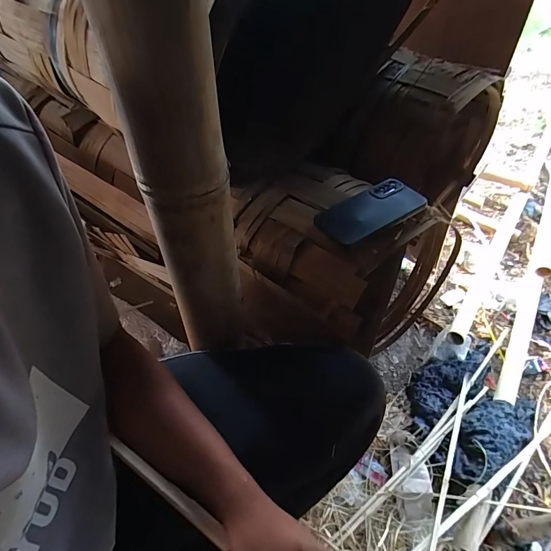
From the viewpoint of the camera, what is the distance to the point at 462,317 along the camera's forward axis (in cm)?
155.5

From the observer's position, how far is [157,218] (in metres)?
0.332

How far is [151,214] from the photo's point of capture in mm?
334

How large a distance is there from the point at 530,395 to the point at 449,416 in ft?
1.271

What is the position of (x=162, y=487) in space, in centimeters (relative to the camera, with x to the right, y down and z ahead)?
(-11.1, 20.9, 34.8)

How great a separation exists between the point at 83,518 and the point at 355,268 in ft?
1.305

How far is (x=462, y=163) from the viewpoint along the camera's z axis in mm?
1005

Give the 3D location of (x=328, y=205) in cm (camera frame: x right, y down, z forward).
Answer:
(8.0, -10.5, 53.4)

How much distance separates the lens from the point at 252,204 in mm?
559

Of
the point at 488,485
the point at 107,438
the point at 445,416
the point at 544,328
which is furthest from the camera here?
the point at 544,328

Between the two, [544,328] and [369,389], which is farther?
[544,328]

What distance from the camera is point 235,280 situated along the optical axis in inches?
16.38

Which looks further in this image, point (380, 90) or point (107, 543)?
point (380, 90)

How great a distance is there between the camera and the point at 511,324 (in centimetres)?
156.1

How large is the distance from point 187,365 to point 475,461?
105.3 centimetres

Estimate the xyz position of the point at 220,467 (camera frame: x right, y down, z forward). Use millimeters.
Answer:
(-53, 188, 346)

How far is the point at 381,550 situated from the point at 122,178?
1112mm

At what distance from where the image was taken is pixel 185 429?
375 millimetres

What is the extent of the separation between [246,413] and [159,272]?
0.963 ft

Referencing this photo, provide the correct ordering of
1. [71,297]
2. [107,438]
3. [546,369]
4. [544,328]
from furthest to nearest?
[544,328]
[546,369]
[107,438]
[71,297]

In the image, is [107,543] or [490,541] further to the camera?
[490,541]

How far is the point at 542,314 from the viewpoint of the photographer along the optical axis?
1.570 metres

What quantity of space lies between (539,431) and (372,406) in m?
1.160
